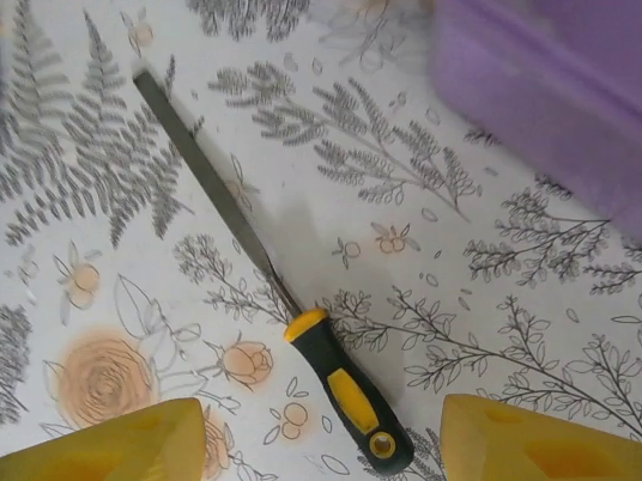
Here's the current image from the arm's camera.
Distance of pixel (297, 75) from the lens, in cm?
Around 17.9 cm.

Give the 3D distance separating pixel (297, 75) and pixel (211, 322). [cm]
Looks like 10.0 cm.

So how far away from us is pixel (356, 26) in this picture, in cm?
It's roughly 17.8 cm from the lens.

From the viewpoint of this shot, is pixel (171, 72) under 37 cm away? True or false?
true

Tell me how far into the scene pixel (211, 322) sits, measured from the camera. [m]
Looks like 0.177 m.

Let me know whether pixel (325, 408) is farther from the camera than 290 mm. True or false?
false

